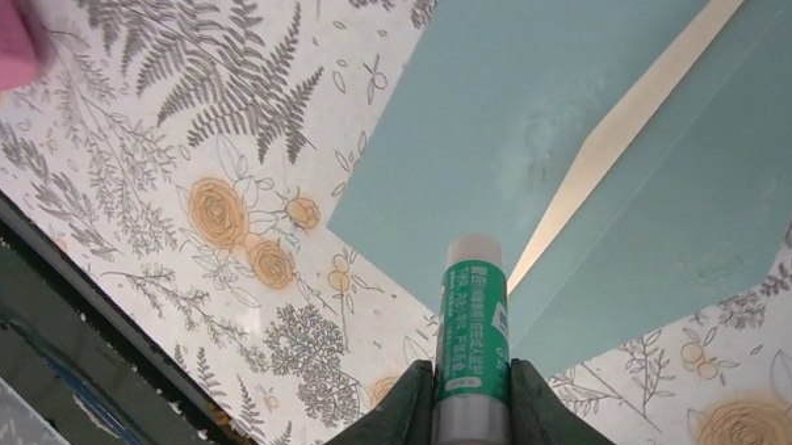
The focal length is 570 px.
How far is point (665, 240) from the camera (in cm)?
23.3
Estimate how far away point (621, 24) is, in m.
0.210
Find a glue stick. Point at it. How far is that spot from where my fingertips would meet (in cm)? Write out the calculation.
Where the fingertips would meet: pixel (472, 370), depth ~ 14.9 cm
Glue stick: pixel (472, 431), depth ~ 12.3 cm
Forward = object depth - fingertip depth = 12.3 - 14.9 = -2.6 cm
Right of the fingertips ~ 0.0 cm
Down from the fingertips ~ 1.0 cm
Straight-line distance = sqrt(forward**2 + right**2 + down**2) = sqrt((-2.6)**2 + 0.0**2 + 1.0**2) = 2.8 cm
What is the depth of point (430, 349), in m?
0.293
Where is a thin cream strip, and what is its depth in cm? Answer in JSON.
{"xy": [615, 133], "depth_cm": 22.4}
